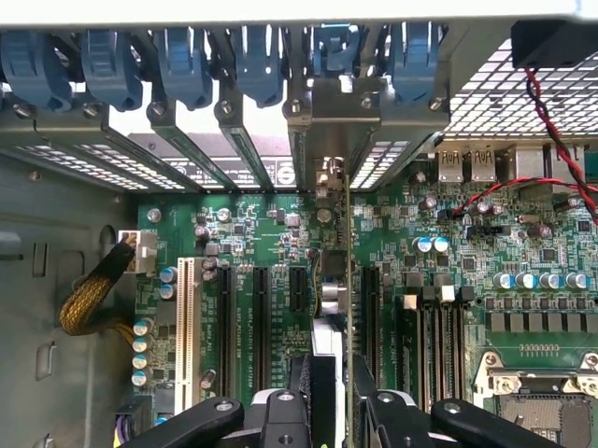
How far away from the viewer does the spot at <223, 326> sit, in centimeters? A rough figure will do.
I'd estimate 21 centimeters.
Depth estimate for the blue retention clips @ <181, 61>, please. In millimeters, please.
Depth: 93 millimeters.
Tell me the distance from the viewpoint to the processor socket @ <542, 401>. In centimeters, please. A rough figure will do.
The processor socket @ <542, 401> sits about 20 centimeters away.
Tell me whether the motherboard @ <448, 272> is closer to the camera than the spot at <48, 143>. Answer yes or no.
No.
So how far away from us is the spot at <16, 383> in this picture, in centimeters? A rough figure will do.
I'd say 14 centimeters.
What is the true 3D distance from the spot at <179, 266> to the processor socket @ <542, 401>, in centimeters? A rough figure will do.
Roughly 21 centimeters in a straight line.
